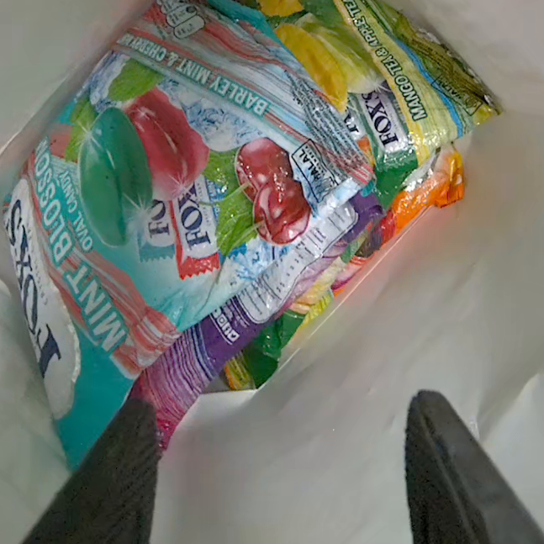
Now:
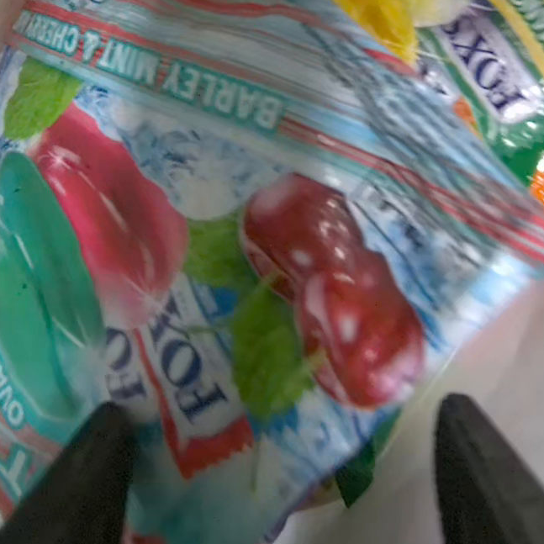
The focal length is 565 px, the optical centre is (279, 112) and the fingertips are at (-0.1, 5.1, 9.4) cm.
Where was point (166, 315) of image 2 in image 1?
[188, 194]
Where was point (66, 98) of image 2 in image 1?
[152, 83]
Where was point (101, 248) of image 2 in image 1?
[159, 159]
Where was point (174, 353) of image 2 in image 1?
[189, 213]
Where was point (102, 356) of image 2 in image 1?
[148, 213]
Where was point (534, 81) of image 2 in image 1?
[404, 133]
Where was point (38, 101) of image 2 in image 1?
[134, 82]
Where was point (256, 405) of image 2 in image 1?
[224, 247]
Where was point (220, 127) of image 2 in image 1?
[235, 110]
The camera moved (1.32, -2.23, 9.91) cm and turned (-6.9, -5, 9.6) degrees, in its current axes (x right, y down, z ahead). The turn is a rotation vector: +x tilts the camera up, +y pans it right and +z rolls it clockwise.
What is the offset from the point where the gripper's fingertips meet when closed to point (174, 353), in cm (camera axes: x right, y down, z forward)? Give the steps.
Match in image 1: (189, 213)
Lens distortion: small
Corrected for the turn = (189, 213) rotated by (6.9, 5, -9.6) degrees = (252, 153)
Parallax in y = 153 − 353 = -200 px
Pixels from centre = 153 − 112 = 41 px
Depth = (focal length × move down − pixels from centre × move ahead) ÷ parallax = (565 × (-2.23) − 41 × 9.91) ÷ (-200) = (-1259.95 − 406.31) ÷ (-200) = -1666.26 ÷ (-200) = 8.3 cm
Right of the camera ≈ -1.6 cm
Down from the camera ≈ 3.3 cm
From the fingertips = (right, down, depth) − fingertips = (-1.6, 3.3, 8.3) − (-0.1, 5.1, 9.4) = (-1.5, -1.8, -1.1) cm
Between the fingers? no
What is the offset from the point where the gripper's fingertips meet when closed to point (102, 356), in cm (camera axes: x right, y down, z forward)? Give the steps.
Match in image 1: (148, 213)
Lens distortion: small
Corrected for the turn = (148, 213) rotated by (6.9, 5, -9.6) degrees = (213, 159)
Parallax in y = 159 − 356 = -197 px
Pixels from centre = 159 − 112 = 47 px
Depth = (focal length × move down − pixels from centre × move ahead) ÷ parallax = (565 × (-2.23) − 47 × 9.91) ÷ (-197) = (-1259.95 − 465.77) ÷ (-197) = -1725.72 ÷ (-197) = 8.8 cm
Right of the camera ≈ -2.8 cm
Down from the camera ≈ 3.6 cm
From the fingertips = (right, down, depth) − fingertips = (-2.8, 3.6, 8.8) − (-0.1, 5.1, 9.4) = (-2.7, -1.5, -0.6) cm
Between the fingers? maybe
